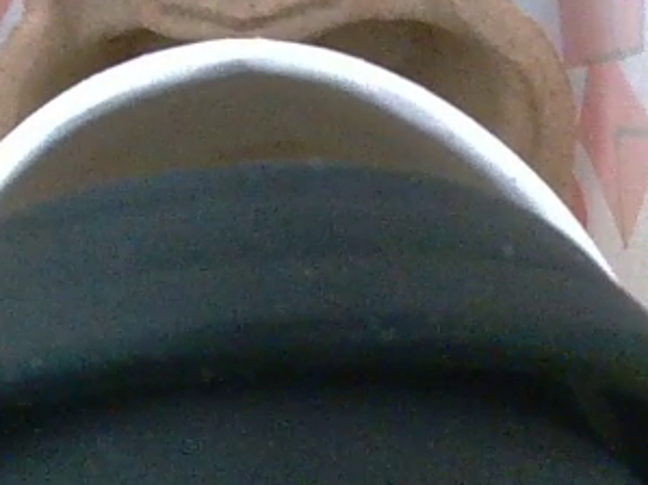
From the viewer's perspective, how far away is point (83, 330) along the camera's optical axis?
6.1 cm

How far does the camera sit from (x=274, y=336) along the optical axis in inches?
2.31

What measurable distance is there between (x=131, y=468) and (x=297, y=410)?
0.012 m

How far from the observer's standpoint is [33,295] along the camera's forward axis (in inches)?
2.60

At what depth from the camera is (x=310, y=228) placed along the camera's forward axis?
6.9 centimetres

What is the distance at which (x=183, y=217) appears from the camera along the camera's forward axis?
0.231 ft

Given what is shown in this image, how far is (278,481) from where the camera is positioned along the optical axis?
55mm

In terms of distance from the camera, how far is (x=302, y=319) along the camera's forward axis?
0.196ft

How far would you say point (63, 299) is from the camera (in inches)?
2.54

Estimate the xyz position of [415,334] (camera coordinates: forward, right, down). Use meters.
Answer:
(0.059, 0.006, 0.006)

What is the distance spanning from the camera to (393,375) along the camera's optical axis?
61 mm

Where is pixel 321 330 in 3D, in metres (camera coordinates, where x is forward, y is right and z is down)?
(0.059, 0.000, 0.006)

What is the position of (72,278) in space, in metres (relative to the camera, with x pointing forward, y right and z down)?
(0.066, -0.020, 0.003)
